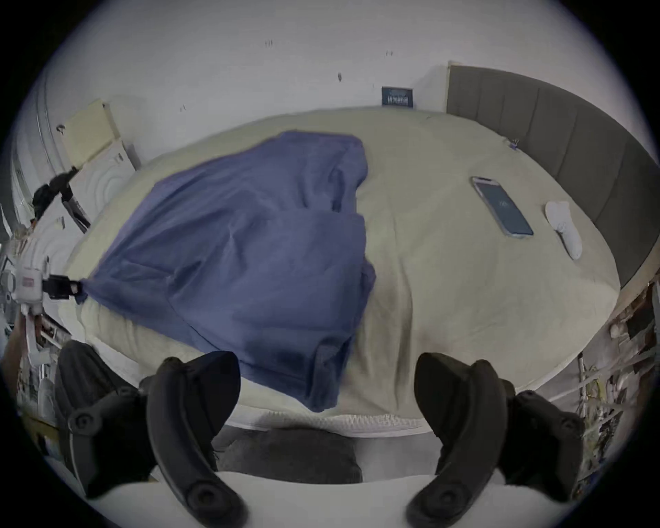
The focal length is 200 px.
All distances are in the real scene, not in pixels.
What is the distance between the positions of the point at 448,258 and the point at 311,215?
16.5 cm

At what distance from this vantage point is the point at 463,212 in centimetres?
22.7

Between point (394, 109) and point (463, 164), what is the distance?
687mm

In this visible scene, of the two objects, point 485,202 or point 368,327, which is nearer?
point 368,327

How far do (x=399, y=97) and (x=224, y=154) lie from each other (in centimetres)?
97.2

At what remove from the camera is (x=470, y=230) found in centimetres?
20.8

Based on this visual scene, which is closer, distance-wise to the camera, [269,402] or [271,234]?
[269,402]

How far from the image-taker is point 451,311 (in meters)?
0.155

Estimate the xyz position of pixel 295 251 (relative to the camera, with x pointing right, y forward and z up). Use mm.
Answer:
(-40, 221, 15)

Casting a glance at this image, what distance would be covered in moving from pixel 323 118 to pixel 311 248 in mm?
674

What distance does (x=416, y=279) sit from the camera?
0.177 meters

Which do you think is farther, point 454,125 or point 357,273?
point 454,125

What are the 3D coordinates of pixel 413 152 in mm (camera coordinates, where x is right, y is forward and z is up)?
(175, 344, 236)

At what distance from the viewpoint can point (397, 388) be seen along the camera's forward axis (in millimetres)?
130

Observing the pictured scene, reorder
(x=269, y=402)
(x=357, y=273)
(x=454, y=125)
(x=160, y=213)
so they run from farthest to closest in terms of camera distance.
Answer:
(x=454, y=125), (x=160, y=213), (x=357, y=273), (x=269, y=402)

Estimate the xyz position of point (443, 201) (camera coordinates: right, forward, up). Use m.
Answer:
(0.164, 0.243, 0.091)

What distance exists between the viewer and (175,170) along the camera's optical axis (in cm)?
49.8

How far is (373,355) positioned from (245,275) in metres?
0.171

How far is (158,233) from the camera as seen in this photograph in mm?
261

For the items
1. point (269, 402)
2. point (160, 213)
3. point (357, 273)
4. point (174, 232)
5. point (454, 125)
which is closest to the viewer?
point (269, 402)

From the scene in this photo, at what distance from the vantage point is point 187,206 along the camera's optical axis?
30.0 cm

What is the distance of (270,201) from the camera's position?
10.55 inches

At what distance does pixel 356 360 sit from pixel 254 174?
0.348 meters
